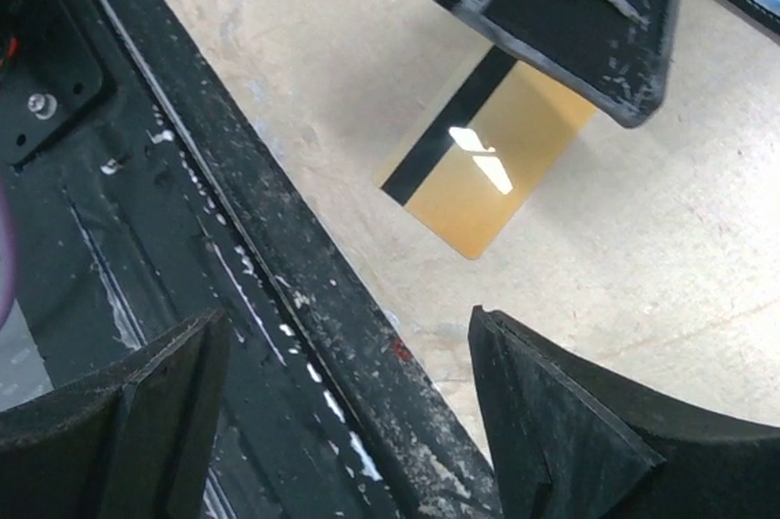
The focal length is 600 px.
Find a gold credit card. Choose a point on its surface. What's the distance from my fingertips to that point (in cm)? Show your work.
Where the fingertips would meet: pixel (350, 304), depth ~ 14.8 cm
Gold credit card: pixel (490, 138), depth ~ 23.2 cm
Ahead = object depth - fingertip depth = 23.2 - 14.8 = 8.4 cm
Right of the fingertips ~ 5.3 cm
Down from the fingertips ~ -4.9 cm
Straight-line distance = sqrt(ahead**2 + right**2 + down**2) = sqrt(8.4**2 + 5.3**2 + (-4.9)**2) = 11.1 cm
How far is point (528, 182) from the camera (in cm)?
22.4
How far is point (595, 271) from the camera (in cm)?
21.0
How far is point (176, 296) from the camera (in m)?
0.26
